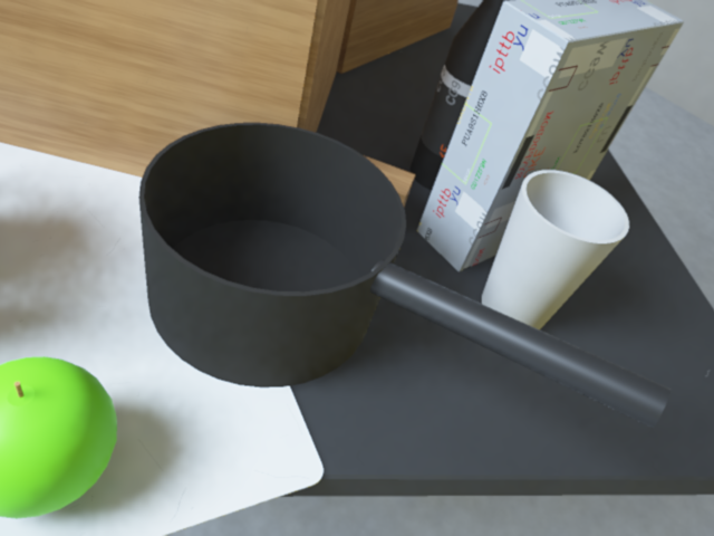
[request] The surface at (296, 11) and the pot at (309, 239): which of them is farther from the lens?
[reply] The pot at (309, 239).
[request] is the surface at (515, 481) further away than 6 inches from cam
[reply] Yes.
[request] I'm wondering how far the pot at (309, 239) is from the box at (540, 111).
[reply] 8.1 inches.
